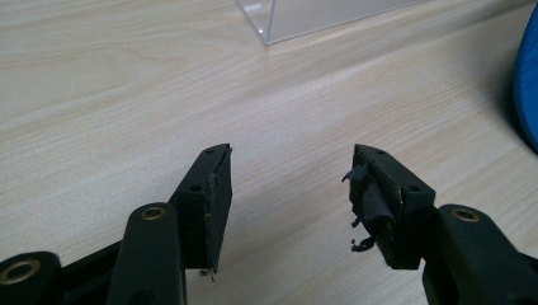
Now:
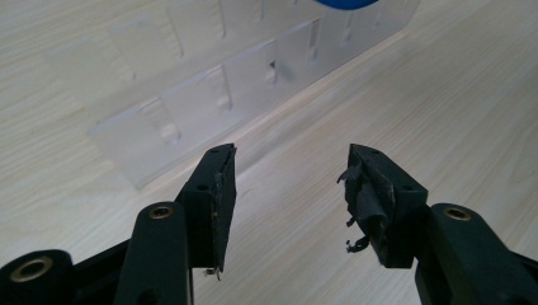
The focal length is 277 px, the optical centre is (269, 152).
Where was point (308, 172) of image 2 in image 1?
[444, 75]
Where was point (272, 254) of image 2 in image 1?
[407, 140]
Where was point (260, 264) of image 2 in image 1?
[396, 147]
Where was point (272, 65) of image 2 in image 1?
out of view
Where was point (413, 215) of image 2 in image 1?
on the gripper
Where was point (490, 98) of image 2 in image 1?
out of view
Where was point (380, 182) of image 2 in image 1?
on the gripper
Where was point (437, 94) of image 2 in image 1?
out of view
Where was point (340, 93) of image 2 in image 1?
[477, 12]
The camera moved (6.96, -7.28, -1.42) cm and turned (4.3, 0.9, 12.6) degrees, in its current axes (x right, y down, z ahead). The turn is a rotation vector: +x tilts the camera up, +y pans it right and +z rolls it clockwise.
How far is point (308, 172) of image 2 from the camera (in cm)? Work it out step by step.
In image 1: (444, 75)
Lens distortion: small
Without the rotation = (444, 75) rotated by (-4.3, -0.9, -12.6) degrees = (416, 63)
Shift in y = 63 - 172 = -109 px
Pixels from centre = 63 - 152 = -89 px
Depth = (focal length · move down - pixels from centre · move ahead) / shift = (277 · (-7.28) - (-89) · (-1.42)) / (-109) = (-2016.56 - 126.38) / (-109) = -2142.94 / (-109) = 19.7 cm
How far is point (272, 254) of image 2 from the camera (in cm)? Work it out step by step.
In image 1: (407, 140)
Lens distortion: small
Without the rotation = (407, 140) rotated by (-4.3, -0.9, -12.6) degrees = (397, 132)
Shift in x = 397 - 272 = 125 px
Pixels from centre = 397 - 269 = 128 px
Depth = (focal length · move right - pixels from centre · move ahead) / shift = (277 · 6.96 - 128 · (-1.42)) / 125 = (1927.92 - (-181.76)) / 125 = 2109.68 / 125 = 16.9 cm
